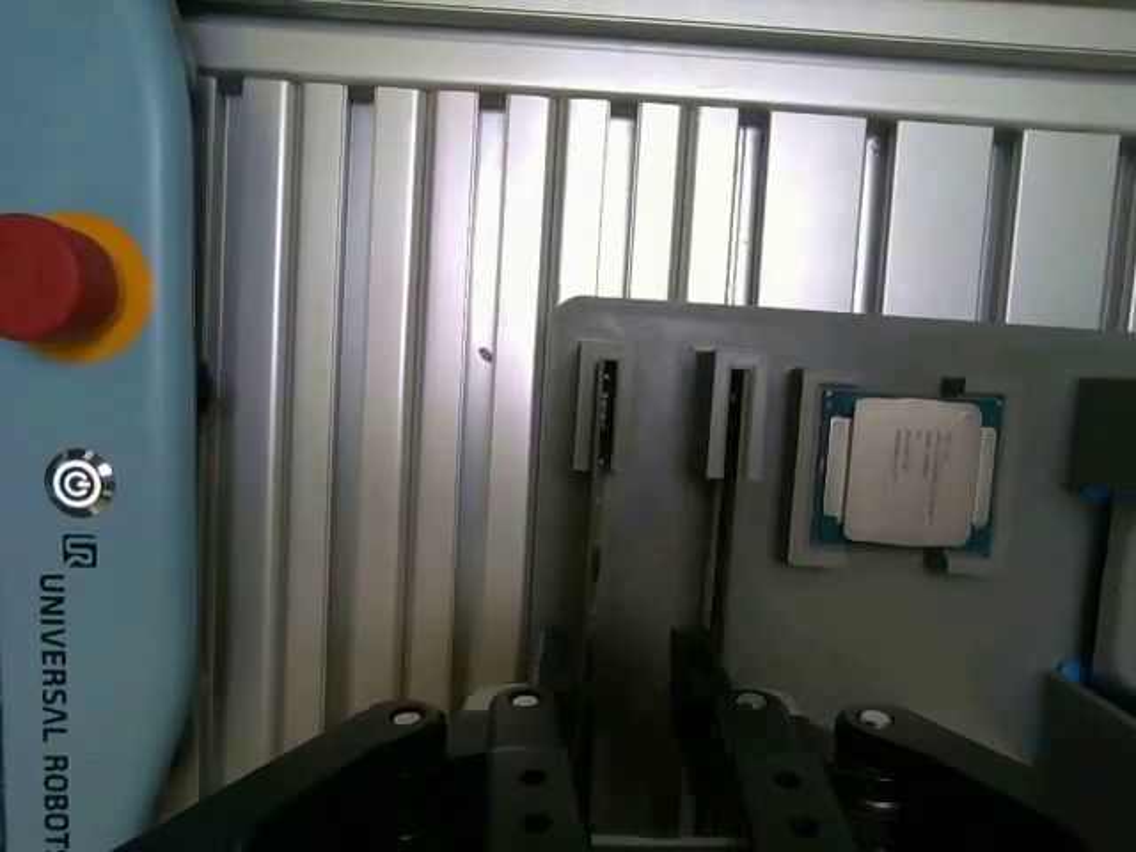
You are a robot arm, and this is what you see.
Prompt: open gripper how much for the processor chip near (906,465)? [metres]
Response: 0.037 m.

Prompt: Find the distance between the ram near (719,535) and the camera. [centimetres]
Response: 20.2 cm.

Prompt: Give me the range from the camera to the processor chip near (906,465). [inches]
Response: 7.8 in.

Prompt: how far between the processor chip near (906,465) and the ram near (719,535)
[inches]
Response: 2.2 in.

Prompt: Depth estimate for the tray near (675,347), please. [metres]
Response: 0.210 m.

